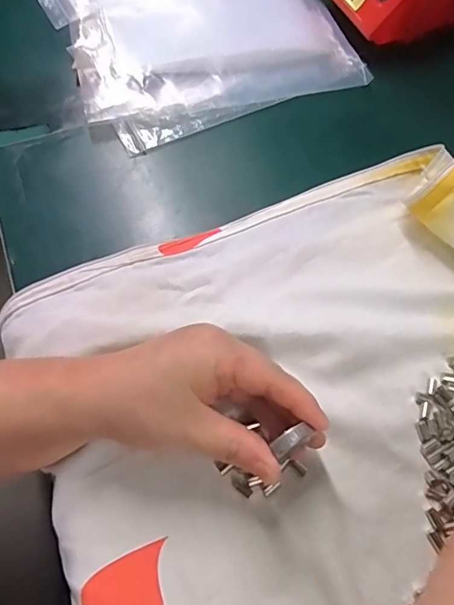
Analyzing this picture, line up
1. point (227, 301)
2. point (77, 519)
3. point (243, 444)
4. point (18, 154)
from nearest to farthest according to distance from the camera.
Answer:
point (243, 444) → point (77, 519) → point (227, 301) → point (18, 154)

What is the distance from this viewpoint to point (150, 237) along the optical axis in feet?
1.174

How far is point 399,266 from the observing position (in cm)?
34.5

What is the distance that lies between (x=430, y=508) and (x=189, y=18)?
45.3 centimetres

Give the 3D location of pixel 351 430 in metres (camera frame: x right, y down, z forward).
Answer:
(0.078, 0.078, 0.300)

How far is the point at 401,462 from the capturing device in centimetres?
29.4

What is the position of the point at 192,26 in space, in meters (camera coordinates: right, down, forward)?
(-0.034, -0.267, 0.433)

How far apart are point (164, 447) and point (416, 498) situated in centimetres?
15.3

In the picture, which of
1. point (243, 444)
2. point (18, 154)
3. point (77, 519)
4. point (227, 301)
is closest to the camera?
point (243, 444)

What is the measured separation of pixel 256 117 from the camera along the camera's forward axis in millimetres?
403

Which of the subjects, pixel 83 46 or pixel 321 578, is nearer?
pixel 321 578

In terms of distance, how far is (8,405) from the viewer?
256 millimetres

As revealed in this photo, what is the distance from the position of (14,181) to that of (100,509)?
0.829ft

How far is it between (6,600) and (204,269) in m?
0.296

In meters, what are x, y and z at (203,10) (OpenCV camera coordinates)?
(-0.024, -0.294, 0.450)

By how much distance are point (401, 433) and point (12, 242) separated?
0.989 feet

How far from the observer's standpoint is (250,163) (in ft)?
1.258

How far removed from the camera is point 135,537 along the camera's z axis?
0.912 feet

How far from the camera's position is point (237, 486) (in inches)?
11.30

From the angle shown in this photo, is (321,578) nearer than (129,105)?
Yes

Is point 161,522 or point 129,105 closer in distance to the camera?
point 161,522

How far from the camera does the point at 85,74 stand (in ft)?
1.349
